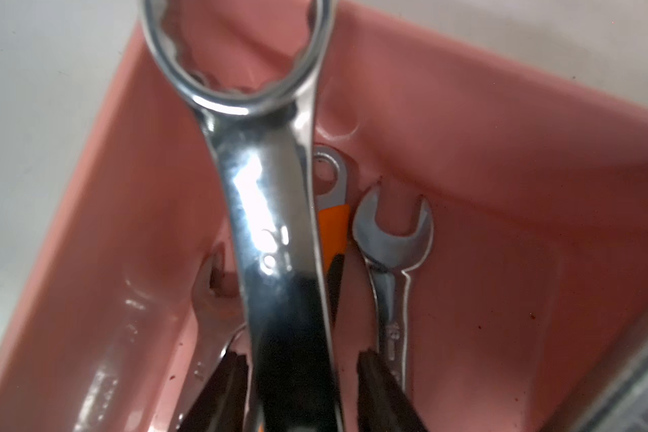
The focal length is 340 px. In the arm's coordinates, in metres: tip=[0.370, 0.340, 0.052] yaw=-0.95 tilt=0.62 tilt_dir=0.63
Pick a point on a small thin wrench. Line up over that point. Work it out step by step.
Small thin wrench: pixel (395, 255)
Going straight down, the gripper lands at: (294, 371)
Gap right in the image ≈ 0.041 m
Gap up in the image ≈ 0.028 m
Image right, in the arm's axes = (cos(yaw), sin(yaw)) = (cos(-0.95), sin(-0.95)) = (0.582, -0.813)
Image up, in the arm's axes = (-sin(yaw), cos(yaw)) = (0.813, 0.582)
Move = gap right · image right + gap up · image up = 0.041 · (0.582, -0.813) + 0.028 · (0.813, 0.582) = (0.047, -0.017) m
Target = tip + move = (0.370, 0.340) + (0.047, -0.017) = (0.417, 0.323) m
Length of the move = √(0.047² + (-0.017)²) = 0.050 m
Lined up before moving (within 0.02 m)? 0.050 ≥ 0.02, so no
